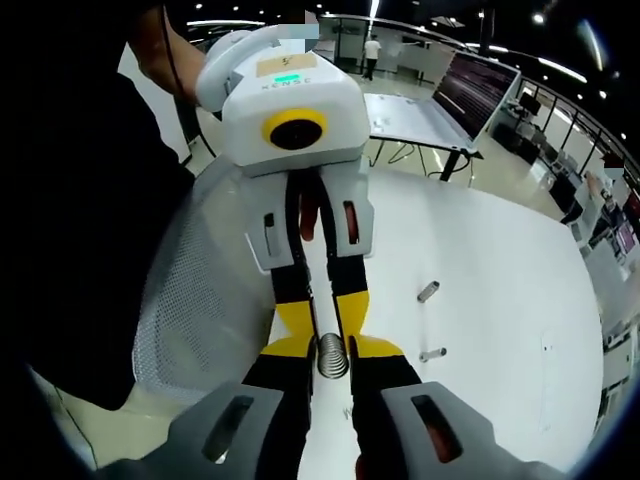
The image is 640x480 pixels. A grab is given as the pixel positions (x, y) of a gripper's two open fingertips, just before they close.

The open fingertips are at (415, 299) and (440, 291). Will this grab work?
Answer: Yes

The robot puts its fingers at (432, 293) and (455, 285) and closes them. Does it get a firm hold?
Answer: No

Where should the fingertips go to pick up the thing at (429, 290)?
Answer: [[414, 278], [440, 306]]

